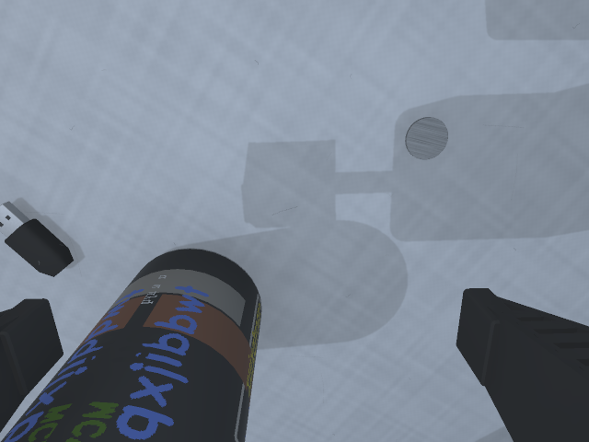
Question: Is my end effector aligned on the can inside 20 mm? Answer in JSON.
Answer: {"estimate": false}

Question: lateral offset of the plug from the gripper fingers? Report lengths in millimetres. Answer in JSON. Use signs: + is right.
Answer: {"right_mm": -108}

Question: Which of the coin and pixel (x=495, y=128) is closer to the fingertips of the robot arm? Answer in JSON.
Answer: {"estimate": "coin"}

